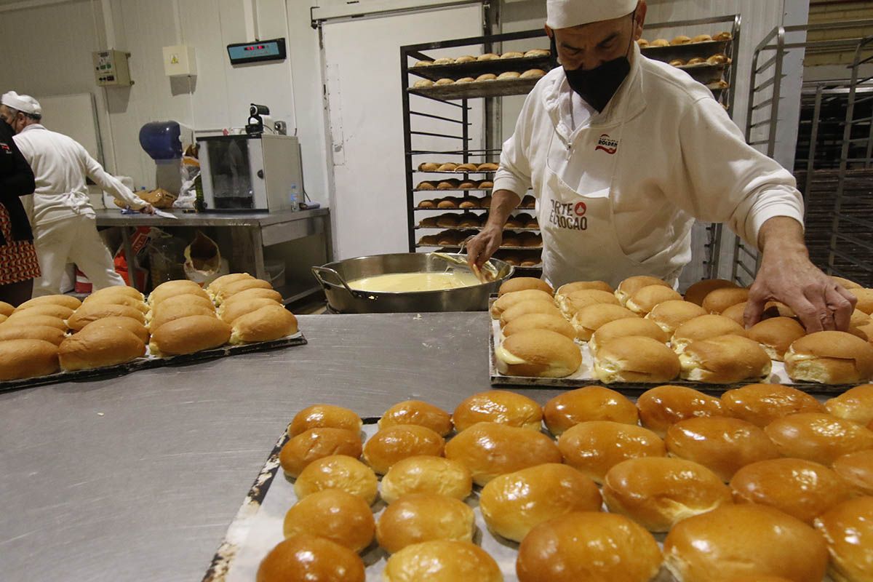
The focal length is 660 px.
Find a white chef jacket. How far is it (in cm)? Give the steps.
Pixel: (649, 163)
Endpoints: (518, 126), (800, 205)
Span in the image = √((800 − 518)² + (205 − 126)²) = 293 px
Actual span ≈ 60.2 cm
Depth = focal length × actual span ÷ span in the image = 660 × 60.2 ÷ 293 = 135.6 cm
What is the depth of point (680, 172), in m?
1.343
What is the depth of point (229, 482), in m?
0.840
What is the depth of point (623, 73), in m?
1.316
